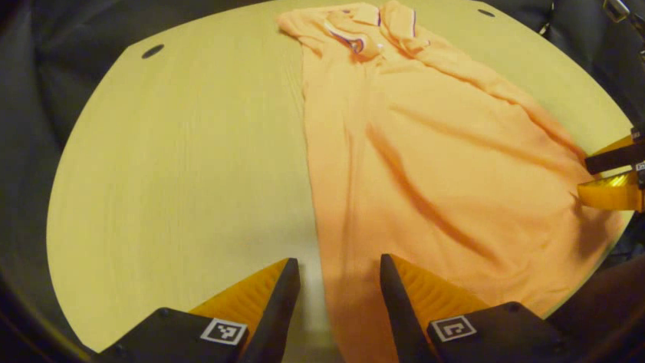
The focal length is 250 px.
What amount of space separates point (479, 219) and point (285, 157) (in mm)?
171

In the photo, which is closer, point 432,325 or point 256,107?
point 432,325

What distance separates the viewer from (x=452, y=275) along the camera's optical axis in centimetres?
14.5

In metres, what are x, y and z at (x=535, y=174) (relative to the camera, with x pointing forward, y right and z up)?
(0.174, 0.208, 0.001)

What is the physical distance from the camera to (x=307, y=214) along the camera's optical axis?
0.183 meters

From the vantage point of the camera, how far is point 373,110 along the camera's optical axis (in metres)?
0.222

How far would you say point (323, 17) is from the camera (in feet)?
1.044

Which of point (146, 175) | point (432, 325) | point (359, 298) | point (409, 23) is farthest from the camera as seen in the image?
point (409, 23)

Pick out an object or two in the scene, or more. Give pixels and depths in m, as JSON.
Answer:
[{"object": "wooden table", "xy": [183, 168], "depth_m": 0.211}, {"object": "orange polo shirt", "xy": [429, 160], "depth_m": 0.189}]

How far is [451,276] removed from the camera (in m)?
0.145

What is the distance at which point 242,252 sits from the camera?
0.170 m

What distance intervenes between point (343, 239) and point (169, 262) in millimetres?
145

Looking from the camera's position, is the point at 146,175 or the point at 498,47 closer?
the point at 146,175

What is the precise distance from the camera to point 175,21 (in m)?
0.429

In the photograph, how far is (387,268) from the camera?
13.0cm

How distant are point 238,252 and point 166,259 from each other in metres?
0.071

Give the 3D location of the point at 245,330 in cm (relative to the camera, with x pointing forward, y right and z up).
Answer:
(7.0, -2.8, -6.1)

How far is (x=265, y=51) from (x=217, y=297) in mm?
354
